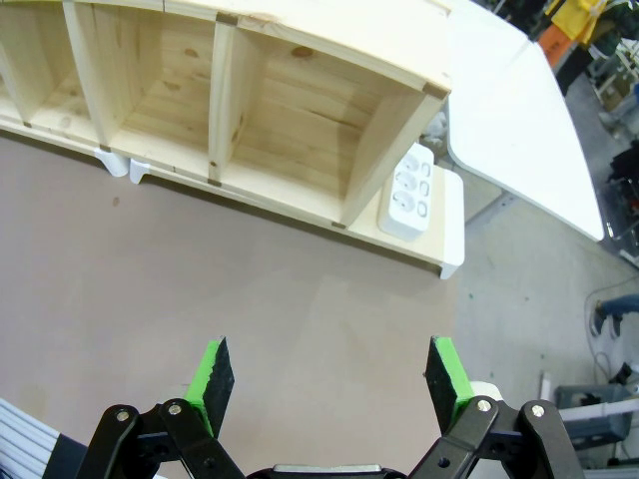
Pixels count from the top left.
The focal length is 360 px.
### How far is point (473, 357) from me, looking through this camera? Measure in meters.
1.584 meters

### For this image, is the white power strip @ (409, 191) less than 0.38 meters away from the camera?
nope

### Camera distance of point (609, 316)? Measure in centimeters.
201.2 centimeters

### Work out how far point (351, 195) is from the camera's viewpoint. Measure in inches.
19.3 inches

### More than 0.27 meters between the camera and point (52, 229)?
yep

